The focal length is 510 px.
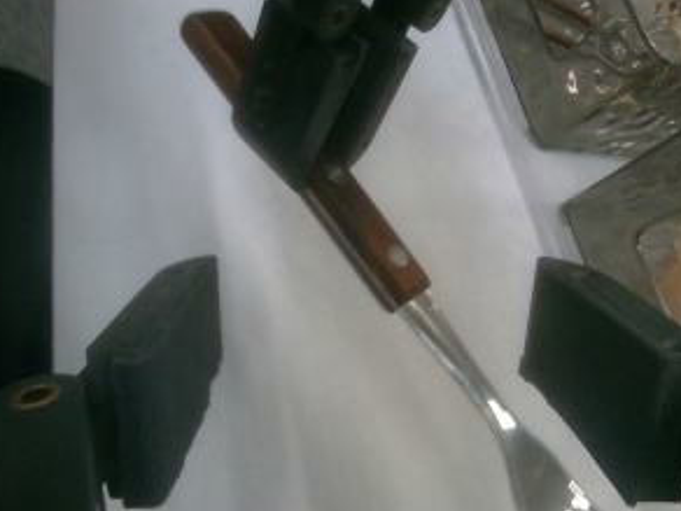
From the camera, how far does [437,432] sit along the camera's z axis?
0.632 feet

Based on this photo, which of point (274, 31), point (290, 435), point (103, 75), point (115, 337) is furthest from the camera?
point (103, 75)

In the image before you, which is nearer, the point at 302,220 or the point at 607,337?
the point at 607,337

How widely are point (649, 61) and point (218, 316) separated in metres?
0.241

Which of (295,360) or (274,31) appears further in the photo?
(295,360)

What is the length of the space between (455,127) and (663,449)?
22.1 centimetres

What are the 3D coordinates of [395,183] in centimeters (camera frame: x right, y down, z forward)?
(2.5, -3.3, 23.5)

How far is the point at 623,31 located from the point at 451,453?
0.697 feet

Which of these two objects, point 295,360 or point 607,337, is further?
point 295,360

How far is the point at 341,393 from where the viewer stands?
0.596 feet

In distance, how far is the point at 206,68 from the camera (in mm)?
138

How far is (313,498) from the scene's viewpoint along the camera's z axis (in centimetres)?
16.3

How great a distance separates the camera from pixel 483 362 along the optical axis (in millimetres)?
216

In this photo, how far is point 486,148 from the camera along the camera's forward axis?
10.84 inches

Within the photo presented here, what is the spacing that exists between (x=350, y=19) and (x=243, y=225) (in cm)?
10.7

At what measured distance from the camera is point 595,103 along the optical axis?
26.4 centimetres

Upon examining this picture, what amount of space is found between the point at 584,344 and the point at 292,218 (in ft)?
0.439

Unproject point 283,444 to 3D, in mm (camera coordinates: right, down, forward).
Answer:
(-19, 62, 165)

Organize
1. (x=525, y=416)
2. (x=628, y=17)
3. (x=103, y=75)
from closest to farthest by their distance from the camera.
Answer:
(x=103, y=75), (x=525, y=416), (x=628, y=17)

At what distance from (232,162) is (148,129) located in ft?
0.109

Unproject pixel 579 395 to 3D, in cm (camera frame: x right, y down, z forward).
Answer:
(4.1, 2.4, 8.8)

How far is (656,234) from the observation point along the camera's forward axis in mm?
236

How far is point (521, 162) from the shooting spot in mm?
285
